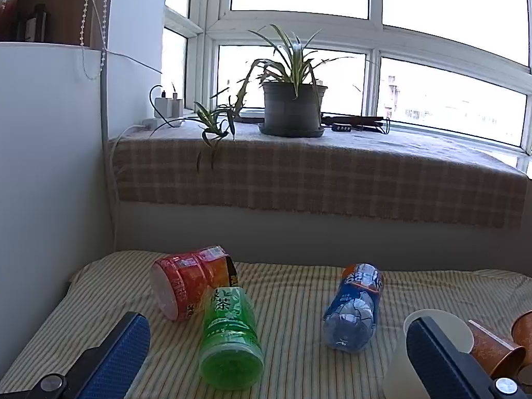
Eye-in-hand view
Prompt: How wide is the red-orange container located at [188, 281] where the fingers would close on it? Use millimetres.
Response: 67

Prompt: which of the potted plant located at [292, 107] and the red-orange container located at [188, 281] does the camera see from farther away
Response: potted plant

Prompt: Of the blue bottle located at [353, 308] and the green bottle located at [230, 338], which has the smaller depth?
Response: green bottle

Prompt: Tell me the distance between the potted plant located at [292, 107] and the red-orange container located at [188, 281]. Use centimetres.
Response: 42.7

